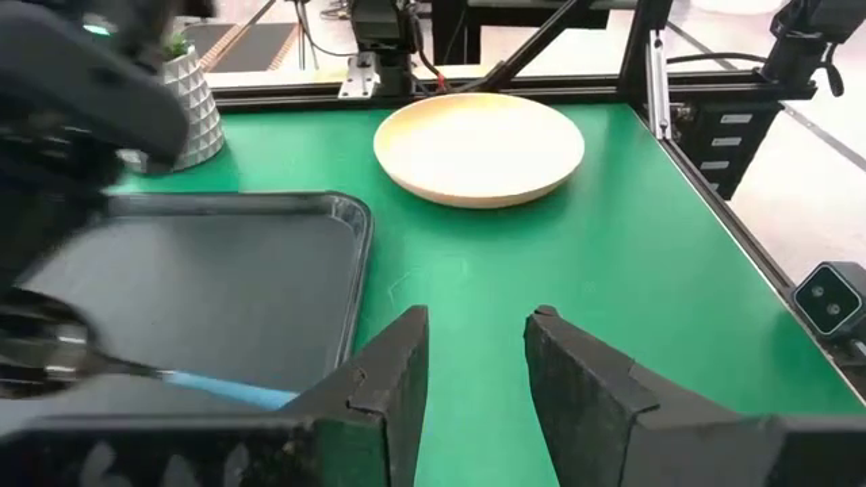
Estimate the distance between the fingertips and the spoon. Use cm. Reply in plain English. That's about 20 cm.
